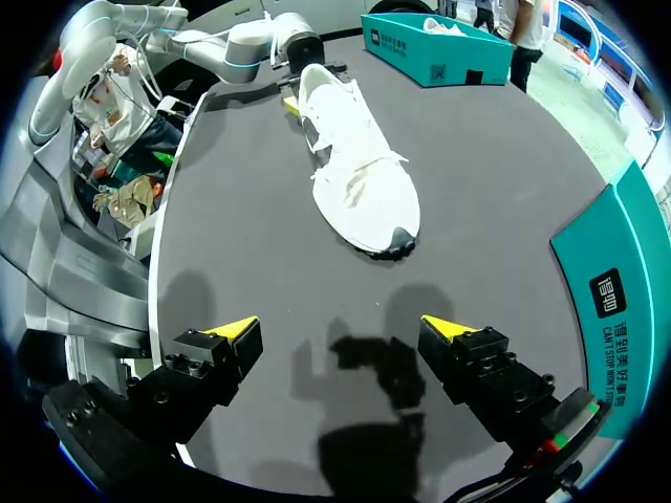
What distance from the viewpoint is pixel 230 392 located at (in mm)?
68

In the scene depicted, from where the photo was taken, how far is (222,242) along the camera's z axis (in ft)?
0.977

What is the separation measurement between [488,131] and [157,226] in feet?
2.266

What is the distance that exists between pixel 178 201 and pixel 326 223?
33.8cm

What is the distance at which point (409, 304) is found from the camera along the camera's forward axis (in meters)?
0.220

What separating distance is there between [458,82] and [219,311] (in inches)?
25.85

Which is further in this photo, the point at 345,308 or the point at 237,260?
the point at 237,260

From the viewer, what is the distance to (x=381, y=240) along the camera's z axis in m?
0.202

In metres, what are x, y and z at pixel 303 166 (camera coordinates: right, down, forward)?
(-0.057, -0.116, 0.328)

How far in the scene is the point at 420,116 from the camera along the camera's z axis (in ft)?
1.114

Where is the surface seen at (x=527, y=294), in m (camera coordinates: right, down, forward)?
(0.226, 0.065, 0.191)

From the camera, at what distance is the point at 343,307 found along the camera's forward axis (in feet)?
0.759

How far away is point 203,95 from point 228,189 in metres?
0.727

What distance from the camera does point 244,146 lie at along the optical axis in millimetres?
388

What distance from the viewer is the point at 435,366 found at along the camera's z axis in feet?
0.302

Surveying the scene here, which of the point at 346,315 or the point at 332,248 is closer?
the point at 346,315

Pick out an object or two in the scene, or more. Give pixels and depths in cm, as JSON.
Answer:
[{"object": "shoe", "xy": [362, 173], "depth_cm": 21.9}]

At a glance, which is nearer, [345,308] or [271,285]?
[345,308]
